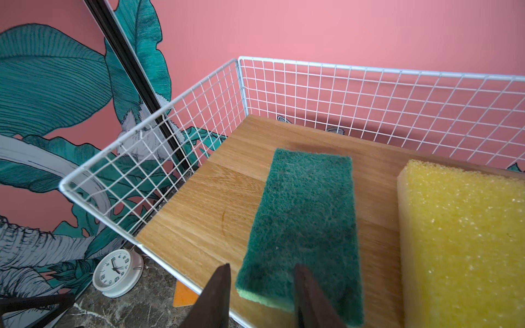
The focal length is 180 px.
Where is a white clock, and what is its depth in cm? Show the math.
Position in the image: (117, 272)
Opposite edges: (101, 259), (135, 284)
Size in pixels = √((135 − 101)² + (284 − 259)²) = 42 px
Actual size ≈ 12.3 cm
Distance from the camera = focal length × actual size ÷ size in pixels = 180 × 12.3 ÷ 42 = 52.7 cm
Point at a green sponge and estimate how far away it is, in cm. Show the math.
Position in the image: (303, 229)
Opposite edges: (254, 219), (358, 243)
Size in pixels = √((358 − 254)² + (243 − 219)²) = 107 px
Actual size ≈ 6.7 cm
Distance from the camera = focal length × actual size ÷ size in pixels = 180 × 6.7 ÷ 107 = 11.3 cm
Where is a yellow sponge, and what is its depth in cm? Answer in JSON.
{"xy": [462, 210], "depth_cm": 11.8}
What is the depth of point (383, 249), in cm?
12.9
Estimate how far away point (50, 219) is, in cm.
47.7
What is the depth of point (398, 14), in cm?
27.9
